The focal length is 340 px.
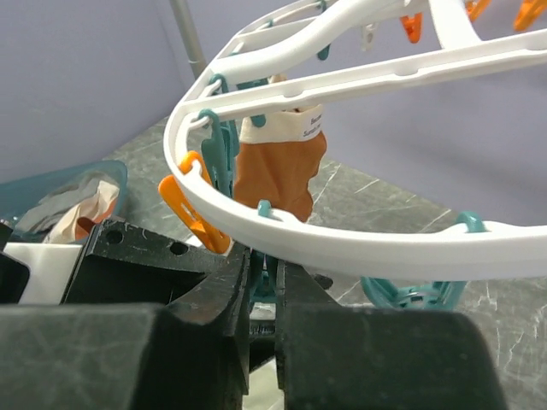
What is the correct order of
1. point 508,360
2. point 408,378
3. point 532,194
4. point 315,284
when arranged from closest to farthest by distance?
point 408,378, point 315,284, point 508,360, point 532,194

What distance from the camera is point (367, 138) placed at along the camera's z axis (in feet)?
2.219

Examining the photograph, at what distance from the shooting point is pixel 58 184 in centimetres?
75.7

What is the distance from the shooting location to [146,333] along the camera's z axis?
32mm

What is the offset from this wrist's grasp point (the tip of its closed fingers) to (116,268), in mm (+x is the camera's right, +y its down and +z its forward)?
(-81, 16, 27)

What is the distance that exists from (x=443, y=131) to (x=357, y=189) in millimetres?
199

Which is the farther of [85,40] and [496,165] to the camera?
[85,40]

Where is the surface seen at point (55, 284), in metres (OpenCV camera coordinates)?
(-0.114, 0.041, 0.170)

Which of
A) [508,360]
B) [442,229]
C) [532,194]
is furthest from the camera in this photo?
[442,229]

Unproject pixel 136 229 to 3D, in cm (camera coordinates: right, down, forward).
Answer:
(-7.7, 1.4, 18.0)

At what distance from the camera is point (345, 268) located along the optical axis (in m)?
0.106

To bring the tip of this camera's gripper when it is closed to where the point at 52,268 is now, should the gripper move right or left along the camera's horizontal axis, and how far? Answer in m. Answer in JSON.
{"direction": "left", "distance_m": 0.112}

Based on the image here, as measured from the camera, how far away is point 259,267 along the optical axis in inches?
4.41

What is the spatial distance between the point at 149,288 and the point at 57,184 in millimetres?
724

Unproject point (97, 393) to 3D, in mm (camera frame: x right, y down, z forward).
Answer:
(-16, 16, 28)

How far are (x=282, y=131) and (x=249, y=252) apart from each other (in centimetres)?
9.7

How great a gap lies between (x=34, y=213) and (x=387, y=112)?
0.754 meters

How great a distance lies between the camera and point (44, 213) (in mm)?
705

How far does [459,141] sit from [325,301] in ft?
1.847

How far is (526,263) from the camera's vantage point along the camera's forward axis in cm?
9.3

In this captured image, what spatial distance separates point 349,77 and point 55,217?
28.70 inches

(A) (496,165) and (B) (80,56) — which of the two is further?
(B) (80,56)

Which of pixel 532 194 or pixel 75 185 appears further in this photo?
pixel 75 185

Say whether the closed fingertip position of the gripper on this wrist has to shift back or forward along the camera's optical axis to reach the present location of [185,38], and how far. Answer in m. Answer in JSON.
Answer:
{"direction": "forward", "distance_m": 0.280}

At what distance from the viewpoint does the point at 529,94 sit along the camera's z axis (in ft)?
1.458

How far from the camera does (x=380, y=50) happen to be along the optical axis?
1.776 feet

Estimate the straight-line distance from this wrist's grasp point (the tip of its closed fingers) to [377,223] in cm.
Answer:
52.0
